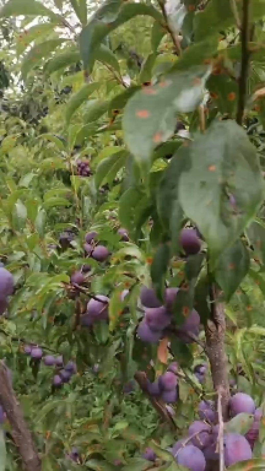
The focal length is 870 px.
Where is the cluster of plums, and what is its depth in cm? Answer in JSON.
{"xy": [164, 317], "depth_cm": 133.8}
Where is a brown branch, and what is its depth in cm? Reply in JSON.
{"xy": [218, 350], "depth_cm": 134.6}
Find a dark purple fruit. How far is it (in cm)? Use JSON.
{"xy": [236, 448], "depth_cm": 120.0}
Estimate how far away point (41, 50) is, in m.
1.275
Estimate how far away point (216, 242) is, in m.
0.905
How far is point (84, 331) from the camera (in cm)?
173.7
